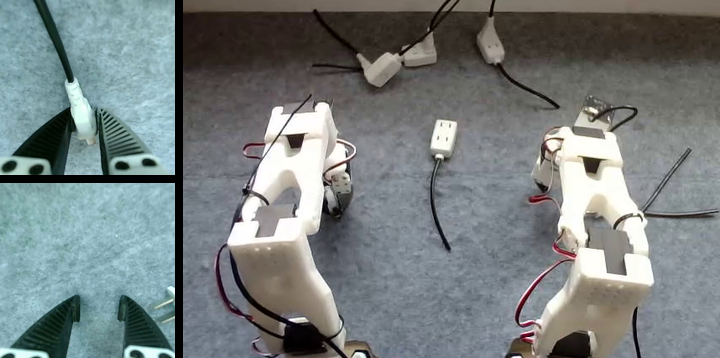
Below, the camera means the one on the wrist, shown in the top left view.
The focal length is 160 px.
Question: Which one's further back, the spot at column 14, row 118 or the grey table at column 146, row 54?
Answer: The spot at column 14, row 118.

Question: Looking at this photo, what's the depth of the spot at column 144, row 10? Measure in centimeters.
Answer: 7.9 cm.

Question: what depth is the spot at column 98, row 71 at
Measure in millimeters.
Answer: 101 mm.

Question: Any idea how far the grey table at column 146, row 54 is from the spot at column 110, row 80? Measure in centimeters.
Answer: 2.6 cm.

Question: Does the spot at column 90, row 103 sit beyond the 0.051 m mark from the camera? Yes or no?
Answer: Yes.

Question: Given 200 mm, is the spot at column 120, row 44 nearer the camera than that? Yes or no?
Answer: Yes.

